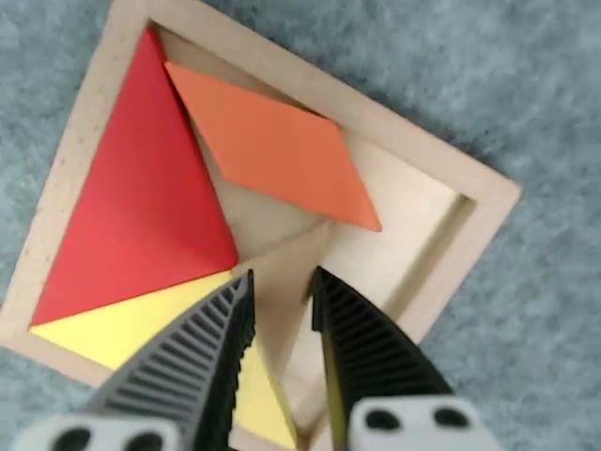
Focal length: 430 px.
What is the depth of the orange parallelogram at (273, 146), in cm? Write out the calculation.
Real span ≈ 2.3 cm
Endpoints: (257, 190), (289, 104)
Apparent span = sqrt((289 - 257)^2 + (190 - 104)^2) = 92 px
Depth = focal length * real span / apparent span = 430 * 2.3 / 92 = 10.7 cm
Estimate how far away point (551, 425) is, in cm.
14.2
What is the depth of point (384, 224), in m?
0.11
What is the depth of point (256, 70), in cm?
9.8
